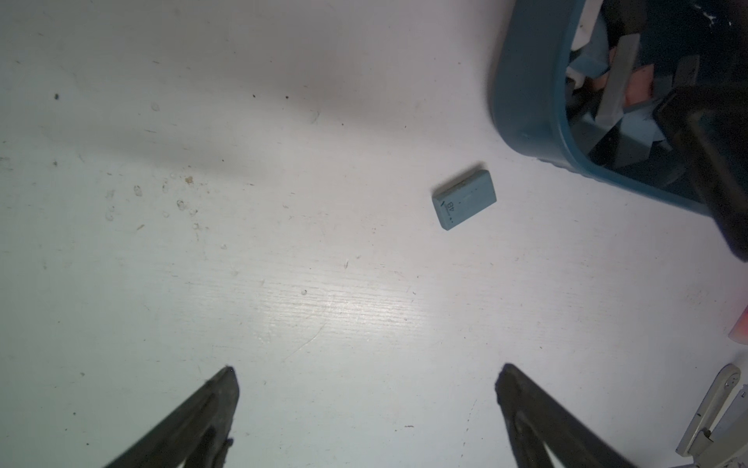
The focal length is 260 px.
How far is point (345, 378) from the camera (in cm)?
22.0
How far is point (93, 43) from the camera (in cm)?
12.9
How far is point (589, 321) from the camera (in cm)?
27.8
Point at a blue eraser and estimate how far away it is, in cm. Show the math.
Position in the image: (471, 195)
Opposite edges: (437, 215), (492, 183)
Apparent span = √((492 - 437)² + (215 - 183)²) = 64 px
True span ≈ 4.7 cm
Depth = focal length × true span / apparent span = 260 × 4.7 / 64 = 19.1 cm
